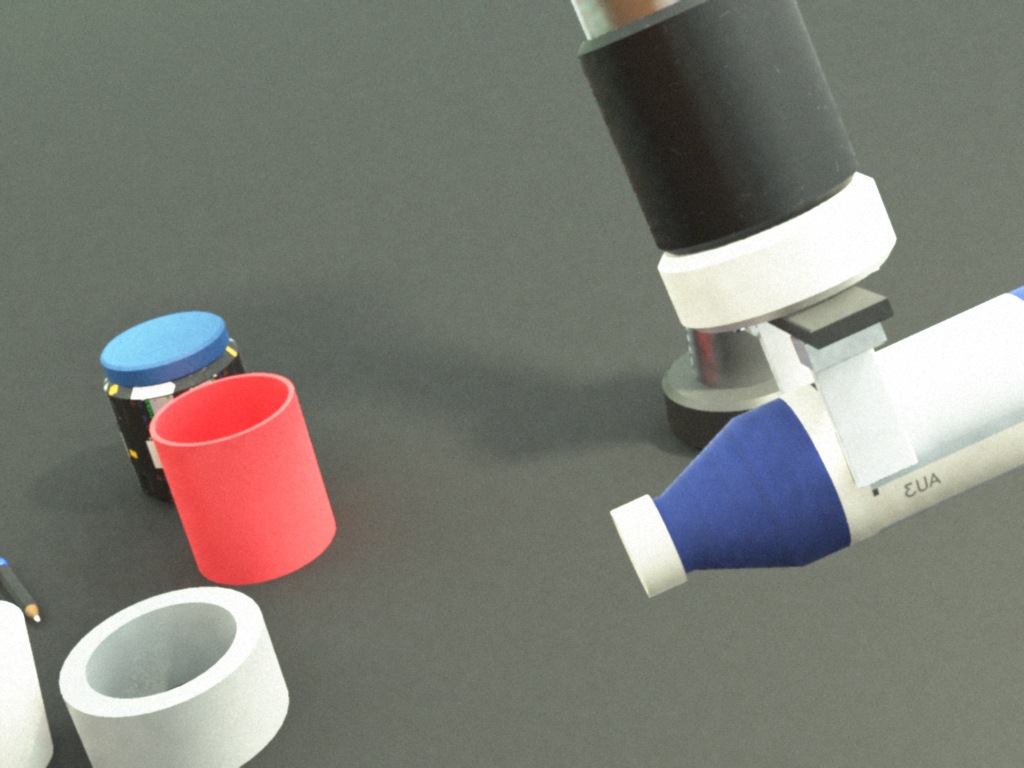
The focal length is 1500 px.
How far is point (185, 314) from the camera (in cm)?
98.3
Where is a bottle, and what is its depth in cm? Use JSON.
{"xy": [803, 475], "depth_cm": 45.2}
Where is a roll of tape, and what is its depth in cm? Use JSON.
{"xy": [166, 660], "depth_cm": 77.6}
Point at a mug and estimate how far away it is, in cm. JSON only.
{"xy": [244, 478], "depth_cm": 83.0}
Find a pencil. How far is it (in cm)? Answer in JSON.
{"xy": [18, 591], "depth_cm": 89.0}
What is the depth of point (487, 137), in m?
1.548
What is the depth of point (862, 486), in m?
0.447
